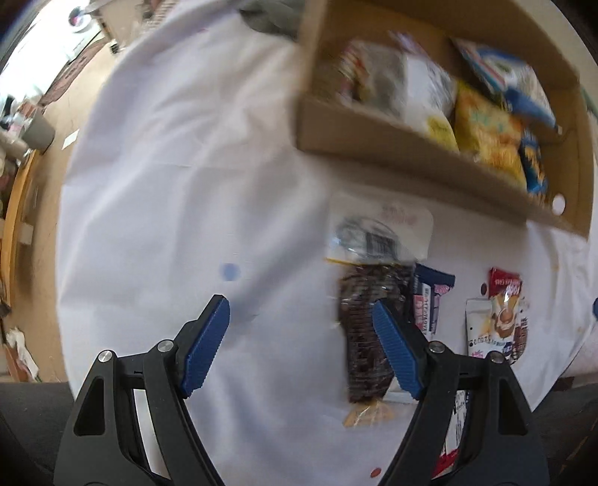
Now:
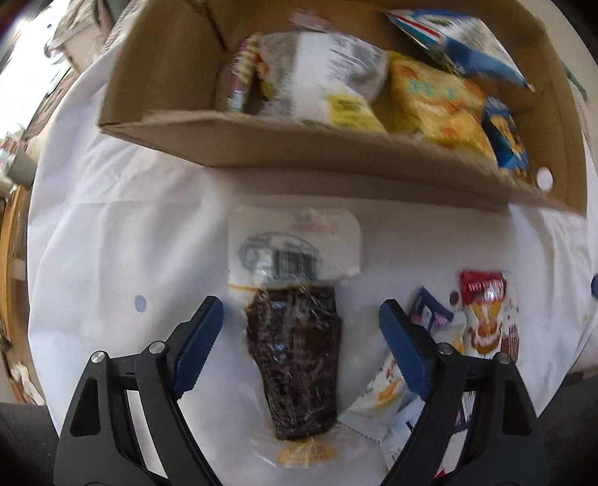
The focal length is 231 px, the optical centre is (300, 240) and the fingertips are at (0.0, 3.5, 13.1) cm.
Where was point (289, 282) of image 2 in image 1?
[380, 260]
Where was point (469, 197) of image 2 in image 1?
[499, 210]
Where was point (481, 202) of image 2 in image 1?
[509, 215]
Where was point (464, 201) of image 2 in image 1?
[496, 212]
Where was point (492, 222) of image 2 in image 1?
[514, 233]
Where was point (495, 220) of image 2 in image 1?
[516, 231]
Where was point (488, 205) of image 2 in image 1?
[514, 219]
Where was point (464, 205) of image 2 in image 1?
[496, 216]
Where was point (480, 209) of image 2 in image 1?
[507, 221]
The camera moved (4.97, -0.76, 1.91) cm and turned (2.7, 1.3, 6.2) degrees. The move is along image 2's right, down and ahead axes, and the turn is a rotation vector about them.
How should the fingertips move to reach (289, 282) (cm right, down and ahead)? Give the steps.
In image 1: (380, 260)
Lens distortion: small
Corrected for the turn = (380, 260) rotated by (-2.7, -1.3, -6.2) degrees = (377, 262)
Disparity in x = 377 − 289 = 88 px
Pixels from centre = 377 − 300 = 77 px
Depth = (focal length × move right − pixels from centre × move ahead) ÷ disparity = (231 × 4.97 − 77 × 1.91) ÷ 88 = (1148.07 − 147.07) ÷ 88 = 1001 ÷ 88 = 11.4 cm
Right of the camera = (x − centre x) × depth ÷ focal length = (289 − 300) × 11.4 ÷ 231 = -0.5 cm
Down from the camera = (y − centre y) × depth ÷ focal length = (282 − 240) × 11.4 ÷ 231 = 2.1 cm
From the fingertips = (right, down, depth) − fingertips = (-0.5, 2.1, 11.4) − (0.0, 3.5, 13.1) = (-0.5, -1.4, -1.7) cm
Is that point where the fingertips would close? maybe
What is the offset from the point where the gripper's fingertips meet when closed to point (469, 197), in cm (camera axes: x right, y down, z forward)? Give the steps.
In image 1: (499, 210)
Lens distortion: too large to triangulate
Estimated depth ≈ 13.7 cm
Right of the camera ≈ 12.7 cm
Down from the camera ≈ -3.2 cm
From the fingertips = (right, down, depth) − fingertips = (12.7, -3.2, 13.7) − (0.0, 3.5, 13.1) = (12.7, -6.7, 0.6) cm
Is that point where the fingertips would close? no
